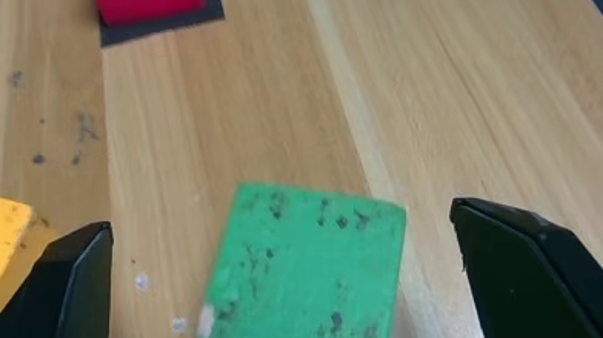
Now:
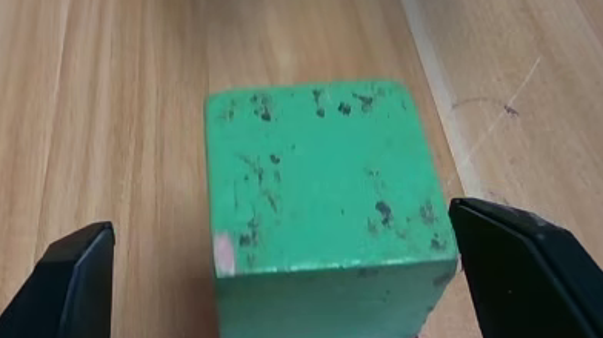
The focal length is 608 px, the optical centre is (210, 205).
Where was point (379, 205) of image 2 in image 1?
moved
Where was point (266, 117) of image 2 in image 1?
moved
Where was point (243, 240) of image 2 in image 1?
moved
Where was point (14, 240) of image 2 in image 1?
out of view
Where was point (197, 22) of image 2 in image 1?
out of view
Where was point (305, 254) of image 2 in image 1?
moved
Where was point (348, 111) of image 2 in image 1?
moved
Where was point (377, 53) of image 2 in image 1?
out of view
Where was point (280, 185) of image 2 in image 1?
moved
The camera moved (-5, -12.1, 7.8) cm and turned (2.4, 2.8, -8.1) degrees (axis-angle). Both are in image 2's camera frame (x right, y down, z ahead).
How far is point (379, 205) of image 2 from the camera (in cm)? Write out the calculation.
Same point in image 1: it moved, so can't triangulate
Estimated depth: about 10.3 cm
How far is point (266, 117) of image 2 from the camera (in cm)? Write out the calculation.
Same point in image 1: it moved, so can't triangulate
Estimated depth: about 11.5 cm
